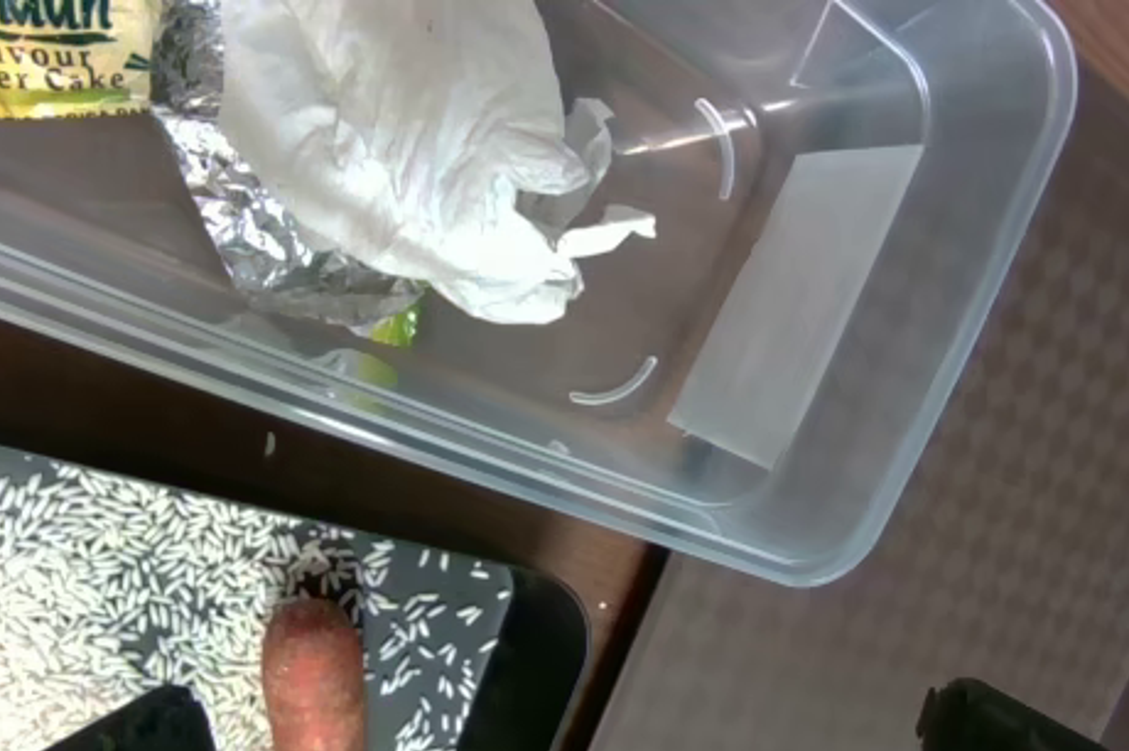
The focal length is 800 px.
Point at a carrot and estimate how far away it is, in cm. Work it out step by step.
Position in the image: (312, 651)
Edge pixels: (272, 742), (361, 740)
Size in the image = sqrt((361 - 272)**2 + (742 - 740)**2) = 89 px
Actual size ~ 2.4 cm
Depth = focal length * actual size / size in the image = 800 * 2.4 / 89 = 21.6 cm
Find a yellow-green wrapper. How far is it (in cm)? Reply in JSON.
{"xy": [18, 60], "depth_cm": 17.2}
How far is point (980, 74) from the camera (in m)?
0.175
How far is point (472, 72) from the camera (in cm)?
15.1
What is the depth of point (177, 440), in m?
0.214
